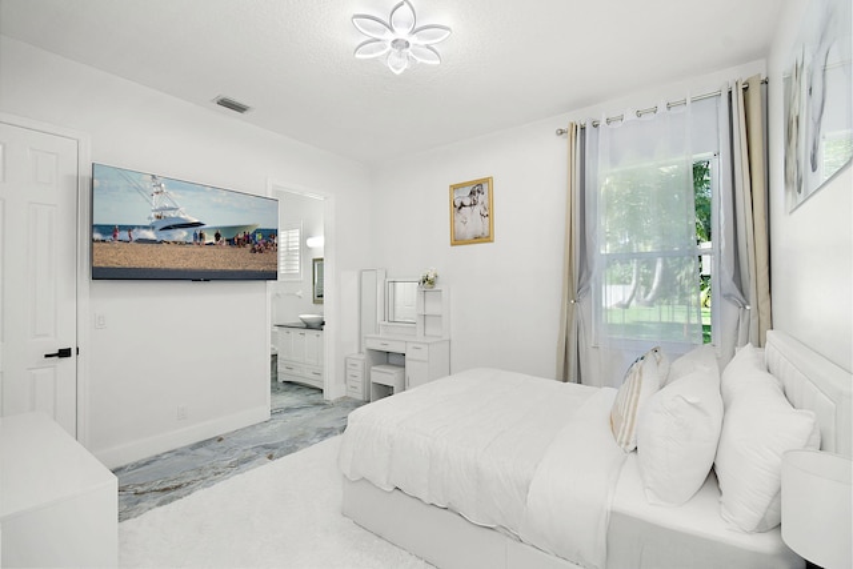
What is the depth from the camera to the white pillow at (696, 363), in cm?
201.2
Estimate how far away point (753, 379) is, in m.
1.735
